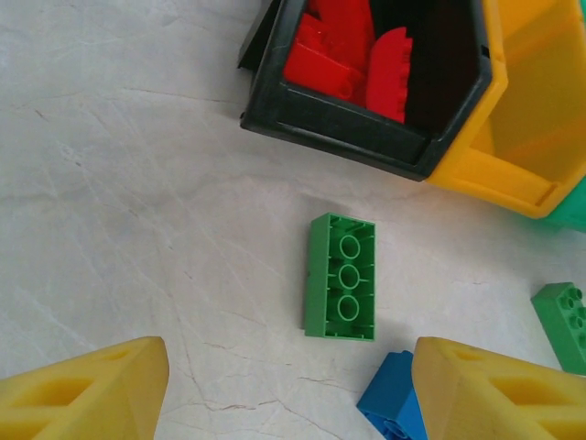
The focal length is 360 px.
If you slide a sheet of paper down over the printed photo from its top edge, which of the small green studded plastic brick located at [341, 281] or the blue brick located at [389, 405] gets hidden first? the small green studded plastic brick
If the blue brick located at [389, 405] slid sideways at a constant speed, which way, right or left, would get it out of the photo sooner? right
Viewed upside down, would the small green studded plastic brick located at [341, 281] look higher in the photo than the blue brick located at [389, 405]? no
